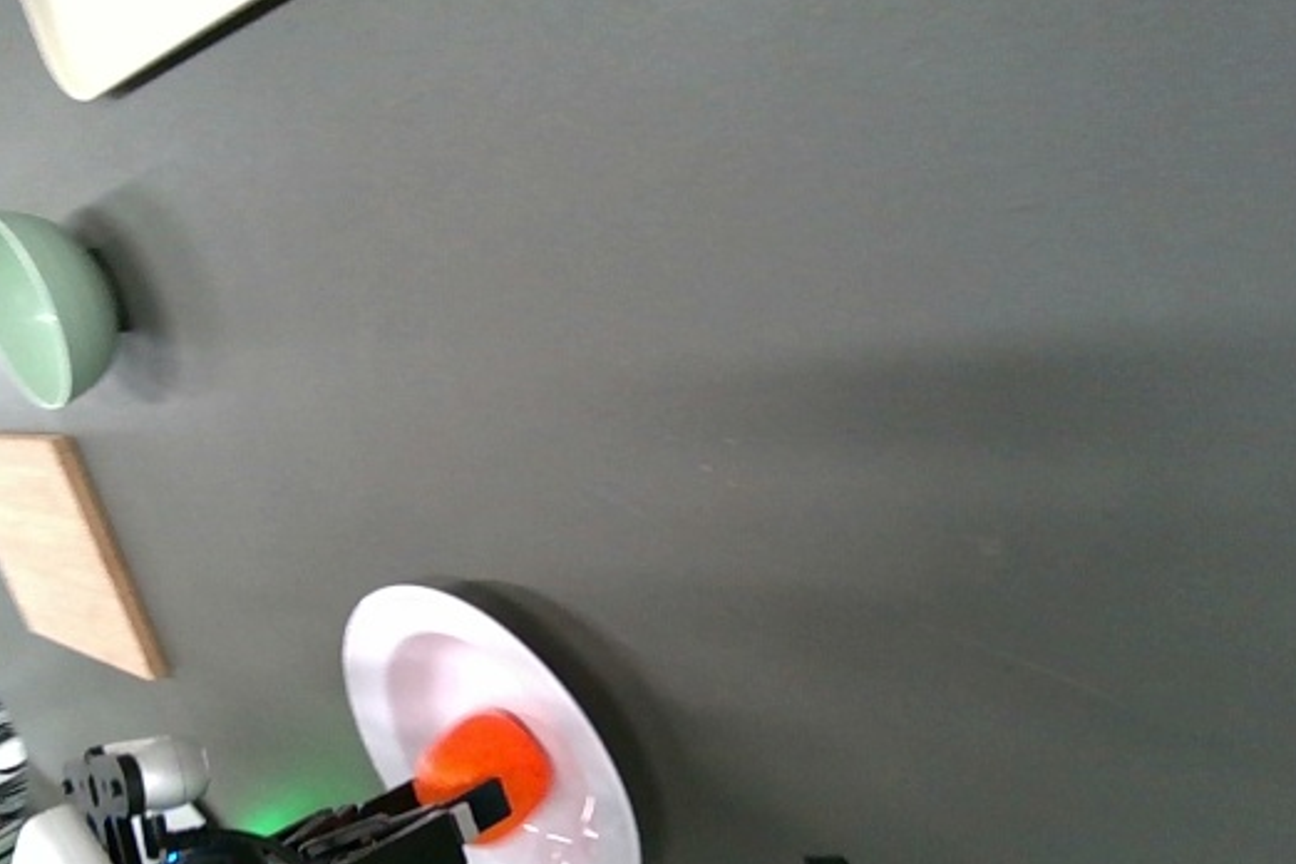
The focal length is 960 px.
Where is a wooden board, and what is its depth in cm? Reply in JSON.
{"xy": [26, 485], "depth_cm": 89.6}
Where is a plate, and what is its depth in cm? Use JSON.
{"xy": [430, 664], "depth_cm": 54.8}
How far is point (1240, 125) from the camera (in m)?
0.226
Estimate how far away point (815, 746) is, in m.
0.395
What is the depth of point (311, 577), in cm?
62.4
